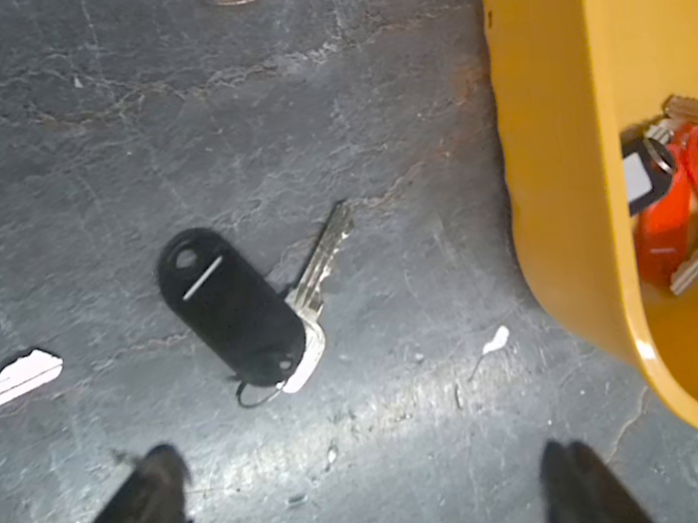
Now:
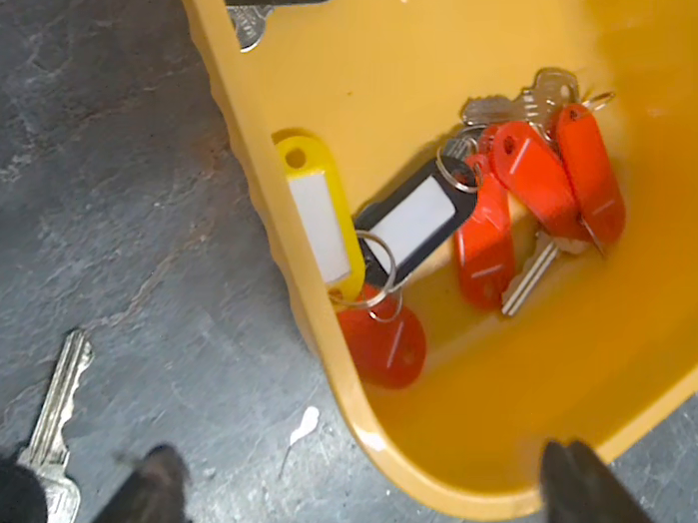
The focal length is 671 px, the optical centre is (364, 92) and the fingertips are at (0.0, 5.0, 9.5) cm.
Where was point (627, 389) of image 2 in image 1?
out of view
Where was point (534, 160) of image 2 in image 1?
out of view
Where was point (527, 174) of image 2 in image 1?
out of view
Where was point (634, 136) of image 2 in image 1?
out of view
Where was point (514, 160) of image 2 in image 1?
out of view
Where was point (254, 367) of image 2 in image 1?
[467, 278]
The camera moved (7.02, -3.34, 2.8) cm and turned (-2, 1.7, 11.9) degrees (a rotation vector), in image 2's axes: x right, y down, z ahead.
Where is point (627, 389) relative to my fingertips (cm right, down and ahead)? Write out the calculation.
In image 1: out of view, so can't triangulate
Estimated depth ≈ 18.0 cm
Right of the camera ≈ 7.1 cm
Down from the camera ≈ 7.5 cm
Offset = (right, down, depth) − fingertips = (7.1, 7.5, 18.0) − (0.0, 5.0, 9.5) = (7.1, 2.5, 8.5) cm
Between the fingers? no
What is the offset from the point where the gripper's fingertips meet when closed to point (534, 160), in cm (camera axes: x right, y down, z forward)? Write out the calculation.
In image 1: out of view, so can't triangulate
Estimated depth ≈ 23.5 cm
Right of the camera ≈ 6.0 cm
Down from the camera ≈ 2.2 cm
Offset = (right, down, depth) − fingertips = (6.0, 2.2, 23.5) − (0.0, 5.0, 9.5) = (6.0, -2.8, 14.0) cm
Between the fingers? no
